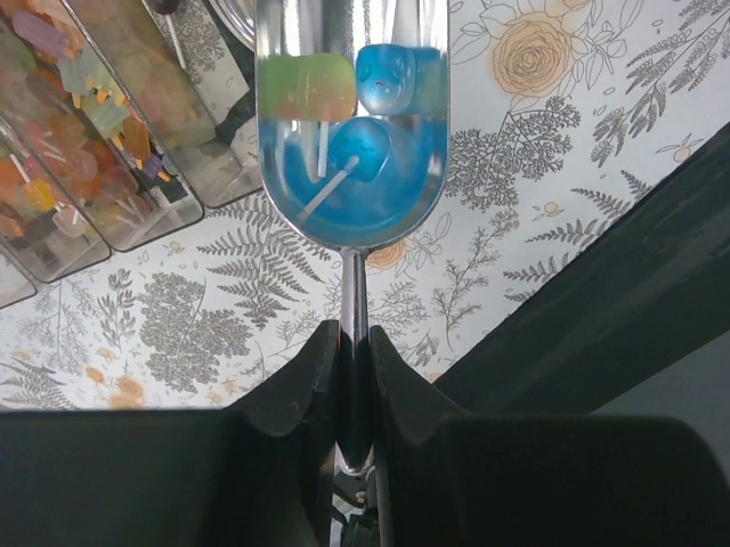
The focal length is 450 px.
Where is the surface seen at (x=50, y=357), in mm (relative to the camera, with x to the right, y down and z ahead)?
(-321, 84, 465)

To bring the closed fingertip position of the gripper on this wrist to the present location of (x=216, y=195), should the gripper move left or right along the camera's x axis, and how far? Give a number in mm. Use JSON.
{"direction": "left", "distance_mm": 81}

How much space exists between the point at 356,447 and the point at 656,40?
0.247m

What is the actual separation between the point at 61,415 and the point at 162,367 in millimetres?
447

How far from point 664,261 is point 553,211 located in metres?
0.083

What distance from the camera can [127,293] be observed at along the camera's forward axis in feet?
1.279

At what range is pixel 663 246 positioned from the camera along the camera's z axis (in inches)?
11.14

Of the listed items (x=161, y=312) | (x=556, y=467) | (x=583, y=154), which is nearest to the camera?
(x=556, y=467)

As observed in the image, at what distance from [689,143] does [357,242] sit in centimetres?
22.9

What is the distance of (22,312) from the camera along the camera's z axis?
431 mm

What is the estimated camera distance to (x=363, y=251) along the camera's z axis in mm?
129

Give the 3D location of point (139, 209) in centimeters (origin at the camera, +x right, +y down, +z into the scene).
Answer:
(-15.5, -4.9, 31.9)

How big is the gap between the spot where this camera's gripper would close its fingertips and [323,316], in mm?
218

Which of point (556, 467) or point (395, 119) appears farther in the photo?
point (395, 119)

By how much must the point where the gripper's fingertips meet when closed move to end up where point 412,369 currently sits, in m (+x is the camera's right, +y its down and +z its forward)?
(0.014, 0.003, -0.049)

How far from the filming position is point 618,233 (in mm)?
283

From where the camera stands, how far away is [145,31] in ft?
0.803

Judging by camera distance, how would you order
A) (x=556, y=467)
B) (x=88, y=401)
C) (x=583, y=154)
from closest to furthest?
1. (x=556, y=467)
2. (x=583, y=154)
3. (x=88, y=401)

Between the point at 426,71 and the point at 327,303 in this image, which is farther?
the point at 327,303

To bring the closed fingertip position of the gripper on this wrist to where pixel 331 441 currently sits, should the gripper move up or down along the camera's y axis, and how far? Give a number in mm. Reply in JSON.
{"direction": "down", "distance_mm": 22}

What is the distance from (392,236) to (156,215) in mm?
253

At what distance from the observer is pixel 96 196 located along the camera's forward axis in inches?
11.74

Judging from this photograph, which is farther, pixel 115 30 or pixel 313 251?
pixel 313 251

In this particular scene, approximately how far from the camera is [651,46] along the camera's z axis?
0.734 feet

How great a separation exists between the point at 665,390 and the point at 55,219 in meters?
0.493

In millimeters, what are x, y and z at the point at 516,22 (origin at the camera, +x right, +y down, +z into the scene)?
(82, -131, 227)

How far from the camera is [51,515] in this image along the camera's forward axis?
0.030 m
